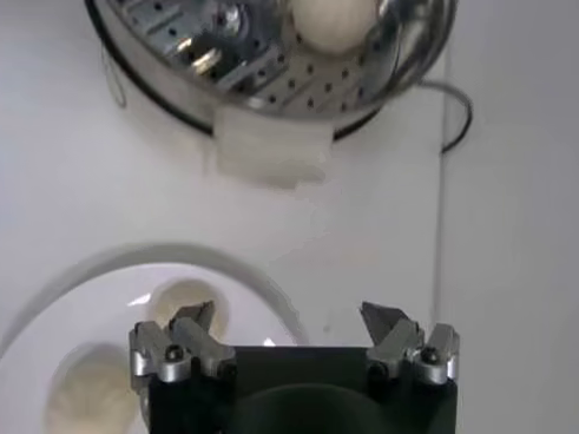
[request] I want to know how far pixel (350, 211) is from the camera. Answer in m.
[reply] 0.475 m
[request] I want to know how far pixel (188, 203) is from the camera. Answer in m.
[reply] 0.417 m
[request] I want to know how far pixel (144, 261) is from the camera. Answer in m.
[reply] 0.393 m
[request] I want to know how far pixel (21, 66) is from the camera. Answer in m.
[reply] 0.390 m
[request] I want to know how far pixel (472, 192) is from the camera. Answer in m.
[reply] 0.528 m
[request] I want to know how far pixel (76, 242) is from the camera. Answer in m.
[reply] 0.378 m
